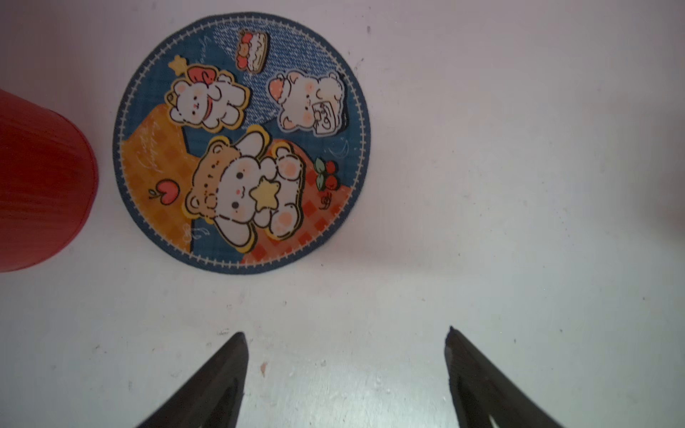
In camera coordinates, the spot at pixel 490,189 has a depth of 18.2 cm.
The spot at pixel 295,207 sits 17.1 cm from the camera.
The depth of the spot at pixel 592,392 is 17.0 cm.
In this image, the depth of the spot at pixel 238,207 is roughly 16.9 cm.
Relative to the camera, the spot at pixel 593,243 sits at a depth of 18.2 cm.
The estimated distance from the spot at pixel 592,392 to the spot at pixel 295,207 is 24.4 cm.
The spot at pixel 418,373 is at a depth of 16.4 cm.
